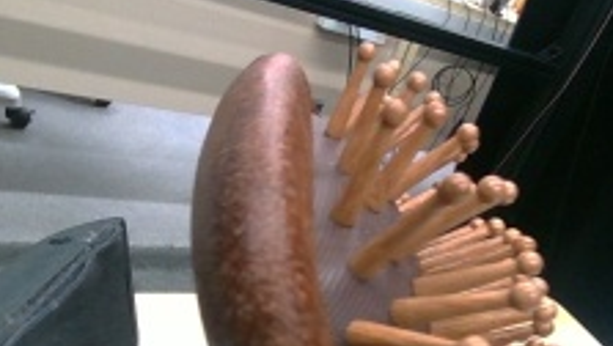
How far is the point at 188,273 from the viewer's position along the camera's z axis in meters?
1.410

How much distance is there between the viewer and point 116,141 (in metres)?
1.866

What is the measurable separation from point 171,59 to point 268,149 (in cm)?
131.1

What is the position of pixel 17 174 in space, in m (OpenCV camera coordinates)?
(-0.723, 0.006, 1.544)

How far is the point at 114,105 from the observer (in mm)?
2078

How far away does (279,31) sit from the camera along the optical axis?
4.435 feet

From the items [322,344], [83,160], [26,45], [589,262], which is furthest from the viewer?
[83,160]

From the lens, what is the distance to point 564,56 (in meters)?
1.249

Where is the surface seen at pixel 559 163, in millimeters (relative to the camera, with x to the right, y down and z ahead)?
(583, -22, 1342)

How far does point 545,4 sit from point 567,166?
14.67 inches

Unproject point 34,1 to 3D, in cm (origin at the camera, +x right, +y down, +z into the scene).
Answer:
(-50.7, -32.0, 116.5)

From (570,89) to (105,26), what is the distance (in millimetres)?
964

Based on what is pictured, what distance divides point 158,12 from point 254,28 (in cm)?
20.4

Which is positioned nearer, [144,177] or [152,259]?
[152,259]

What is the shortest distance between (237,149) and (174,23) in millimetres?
1277

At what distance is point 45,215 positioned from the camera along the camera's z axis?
56.31 inches

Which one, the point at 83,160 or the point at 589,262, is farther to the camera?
the point at 83,160

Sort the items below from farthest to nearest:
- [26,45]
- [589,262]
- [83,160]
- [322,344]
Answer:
[83,160], [589,262], [26,45], [322,344]

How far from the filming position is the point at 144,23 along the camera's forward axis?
1252 mm

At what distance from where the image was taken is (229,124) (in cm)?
6.8

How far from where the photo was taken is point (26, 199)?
1.464 meters

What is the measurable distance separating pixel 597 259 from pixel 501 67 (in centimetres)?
54.1

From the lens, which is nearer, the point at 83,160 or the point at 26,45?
the point at 26,45
